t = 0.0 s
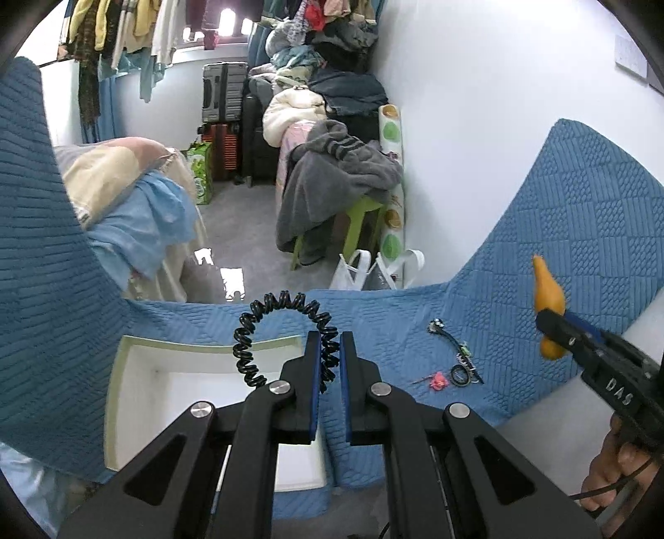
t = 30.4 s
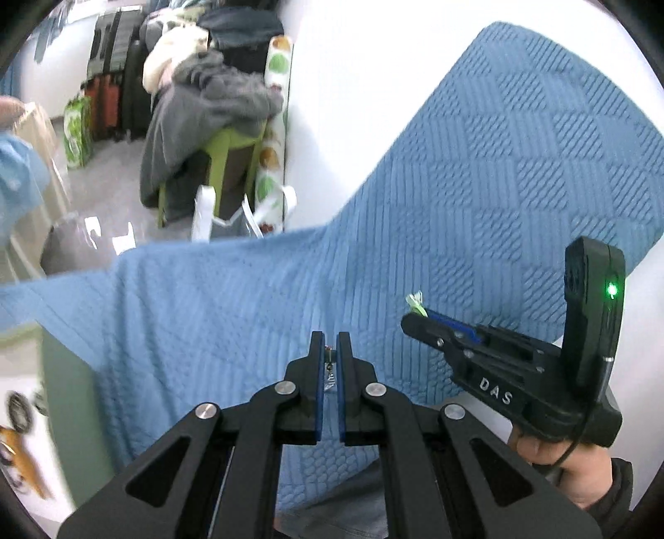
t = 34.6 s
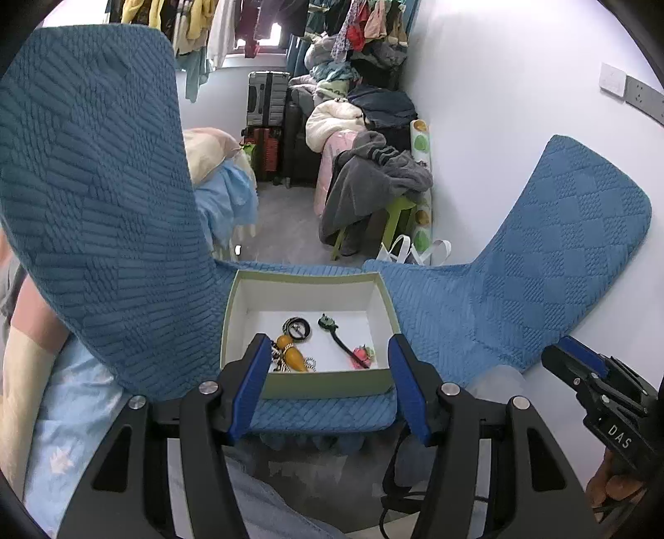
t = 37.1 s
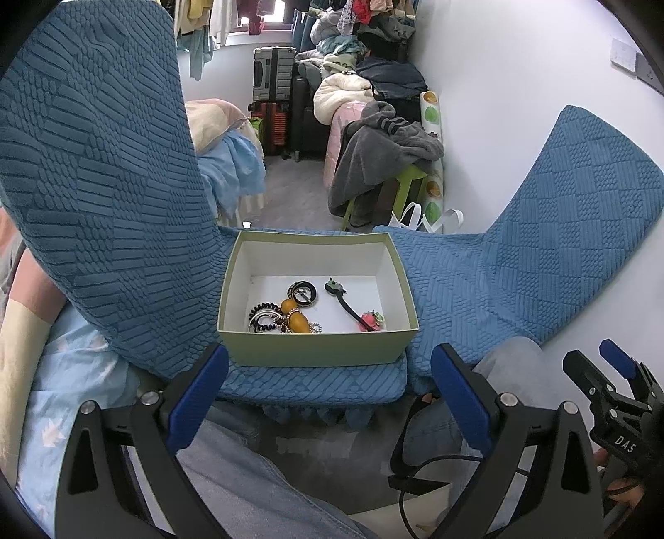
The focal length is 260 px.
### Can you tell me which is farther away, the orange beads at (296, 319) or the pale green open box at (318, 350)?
orange beads

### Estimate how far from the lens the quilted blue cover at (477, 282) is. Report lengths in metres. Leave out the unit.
0.531

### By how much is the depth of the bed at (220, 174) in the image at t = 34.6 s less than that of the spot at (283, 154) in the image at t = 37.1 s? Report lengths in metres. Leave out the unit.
1.067

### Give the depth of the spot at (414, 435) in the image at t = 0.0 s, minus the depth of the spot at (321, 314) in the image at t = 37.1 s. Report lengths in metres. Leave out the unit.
-0.369

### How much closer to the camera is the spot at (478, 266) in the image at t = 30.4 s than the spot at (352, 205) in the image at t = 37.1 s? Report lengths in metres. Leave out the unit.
0.846

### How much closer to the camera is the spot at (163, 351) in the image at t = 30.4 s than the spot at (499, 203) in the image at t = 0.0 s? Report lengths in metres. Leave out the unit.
0.293

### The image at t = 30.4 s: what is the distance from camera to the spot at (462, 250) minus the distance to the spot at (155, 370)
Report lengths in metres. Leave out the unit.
0.082

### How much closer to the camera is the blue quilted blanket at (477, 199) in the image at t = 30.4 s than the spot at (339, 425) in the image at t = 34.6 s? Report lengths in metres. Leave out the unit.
0.076

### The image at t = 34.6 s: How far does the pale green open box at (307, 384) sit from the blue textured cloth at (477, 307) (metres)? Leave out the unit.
0.502

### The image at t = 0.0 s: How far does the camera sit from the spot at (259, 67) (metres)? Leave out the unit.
1.255

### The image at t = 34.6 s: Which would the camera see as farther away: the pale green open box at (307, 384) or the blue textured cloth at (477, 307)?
blue textured cloth

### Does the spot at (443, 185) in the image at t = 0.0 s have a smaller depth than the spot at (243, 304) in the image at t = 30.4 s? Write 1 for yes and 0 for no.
0

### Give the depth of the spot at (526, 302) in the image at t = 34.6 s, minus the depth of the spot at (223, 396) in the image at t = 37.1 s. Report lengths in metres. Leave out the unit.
0.173

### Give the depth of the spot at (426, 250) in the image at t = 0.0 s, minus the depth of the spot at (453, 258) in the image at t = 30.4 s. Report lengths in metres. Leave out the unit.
0.556

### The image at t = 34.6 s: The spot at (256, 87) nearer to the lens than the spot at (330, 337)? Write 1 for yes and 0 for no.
0

